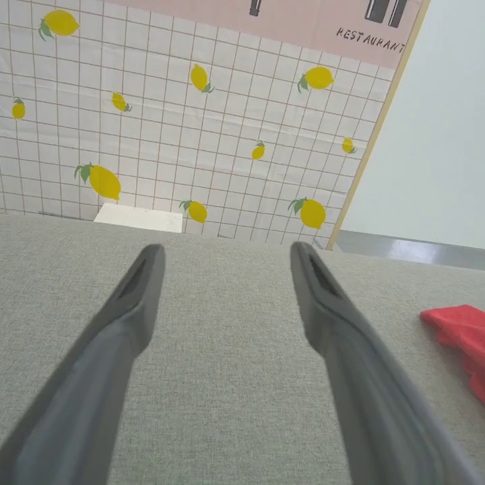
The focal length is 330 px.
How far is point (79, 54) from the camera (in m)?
0.74
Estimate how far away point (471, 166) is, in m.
1.13
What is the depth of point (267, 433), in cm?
20.2
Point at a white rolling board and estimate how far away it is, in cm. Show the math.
Pixel: (115, 214)
Edges: (99, 212), (182, 224)
Apparent size = √((182 − 99)² + (224 − 212)²) = 84 px
Actual size ≈ 22.3 cm
Depth = focal length × actual size ÷ apparent size = 330 × 22.3 ÷ 84 = 87.6 cm
